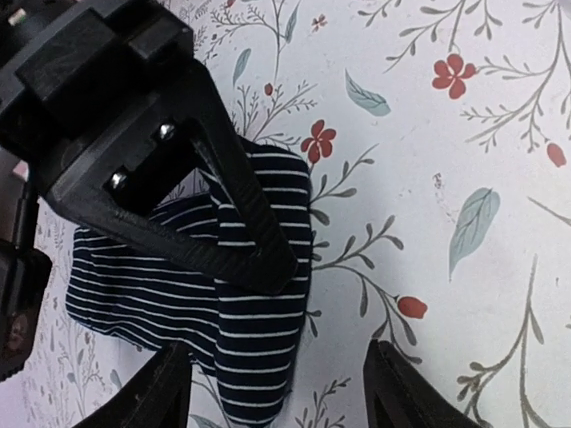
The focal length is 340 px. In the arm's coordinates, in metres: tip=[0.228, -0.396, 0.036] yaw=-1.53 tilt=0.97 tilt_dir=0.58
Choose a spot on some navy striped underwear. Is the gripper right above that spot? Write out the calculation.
Navy striped underwear: at (130, 295)
Where the gripper would land: (329, 346)
Gap right in the image ≈ -0.131 m
Gap up in the image ≈ 0.017 m
Image right, in the arm's axes = (cos(yaw), sin(yaw)) = (cos(-1.53), sin(-1.53)) = (0.041, -0.999)
Image up, in the arm's axes = (-sin(yaw), cos(yaw)) = (0.999, 0.041)
Move = gap right × image right + gap up × image up = -0.131 × (0.041, -0.999) + 0.017 × (0.999, 0.041) = (0.012, 0.132) m
Goal = tip + move = (0.228, -0.396) + (0.012, 0.132) = (0.240, -0.264) m
Length of the move = √(0.012² + 0.132²) = 0.133 m
Lined up (within 0.02 m)? 0.133 ≥ 0.02, so no
